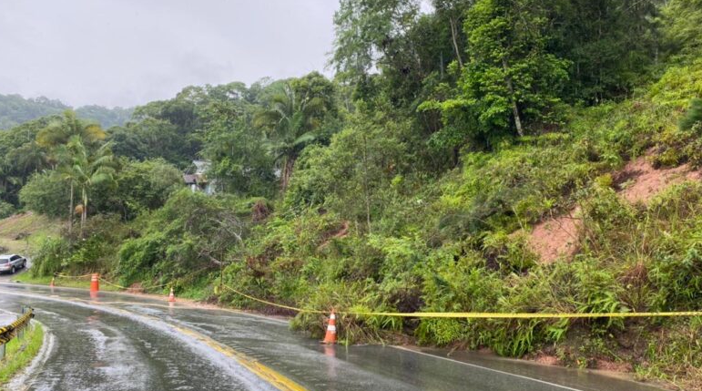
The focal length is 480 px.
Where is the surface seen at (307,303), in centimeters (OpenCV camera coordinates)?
(-124, 304, 1342)

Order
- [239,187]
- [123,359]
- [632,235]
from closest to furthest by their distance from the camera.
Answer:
[123,359]
[632,235]
[239,187]

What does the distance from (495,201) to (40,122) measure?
7755 centimetres

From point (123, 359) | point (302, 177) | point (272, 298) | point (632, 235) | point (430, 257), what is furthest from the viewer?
point (302, 177)

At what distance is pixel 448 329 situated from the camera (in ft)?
34.6

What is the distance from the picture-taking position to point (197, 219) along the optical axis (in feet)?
90.1

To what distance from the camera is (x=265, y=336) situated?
11666 millimetres

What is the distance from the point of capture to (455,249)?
44.1ft

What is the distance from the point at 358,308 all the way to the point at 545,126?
488 inches

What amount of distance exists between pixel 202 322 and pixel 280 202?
59.5ft

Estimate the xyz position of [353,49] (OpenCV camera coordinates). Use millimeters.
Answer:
(139, -7554, 24716)

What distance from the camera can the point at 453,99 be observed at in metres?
20.9

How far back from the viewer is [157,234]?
30.1 m

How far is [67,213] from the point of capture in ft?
145

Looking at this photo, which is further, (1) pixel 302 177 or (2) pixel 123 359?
(1) pixel 302 177

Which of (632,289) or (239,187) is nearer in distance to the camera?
(632,289)

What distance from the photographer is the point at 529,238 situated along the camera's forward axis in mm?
12886

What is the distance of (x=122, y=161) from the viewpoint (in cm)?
4408

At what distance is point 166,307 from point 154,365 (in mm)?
11553

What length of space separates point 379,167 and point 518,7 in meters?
8.72

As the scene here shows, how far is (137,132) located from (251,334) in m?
60.5

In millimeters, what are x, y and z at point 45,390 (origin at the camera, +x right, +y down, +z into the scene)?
(-4116, 2630, 6414)

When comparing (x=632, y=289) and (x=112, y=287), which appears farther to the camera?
(x=112, y=287)
